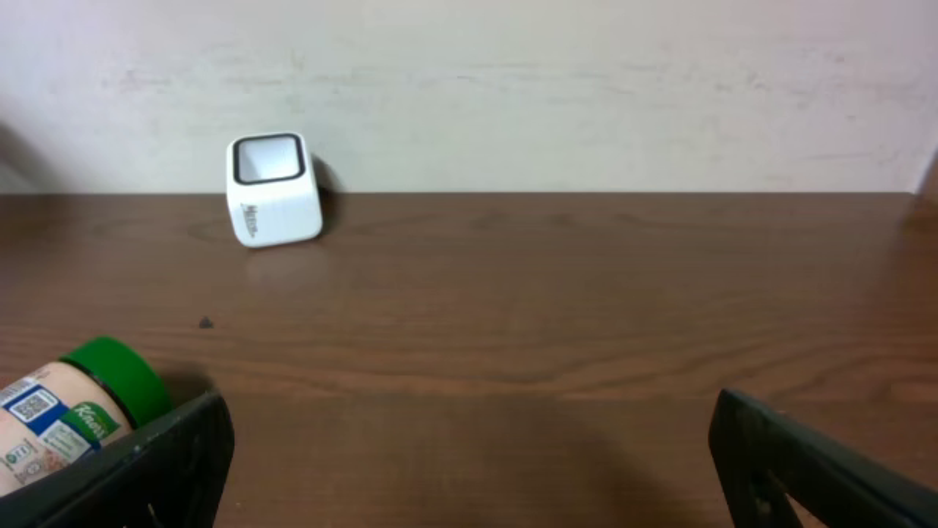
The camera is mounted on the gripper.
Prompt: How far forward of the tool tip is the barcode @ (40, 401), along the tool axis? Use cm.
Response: 10.5 cm from the fingertips.

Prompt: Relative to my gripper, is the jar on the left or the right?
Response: Left, judging by the image.

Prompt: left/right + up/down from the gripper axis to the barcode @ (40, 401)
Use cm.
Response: The gripper should go 20.5 cm left and 8.4 cm down.

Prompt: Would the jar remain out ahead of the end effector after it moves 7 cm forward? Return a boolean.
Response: true

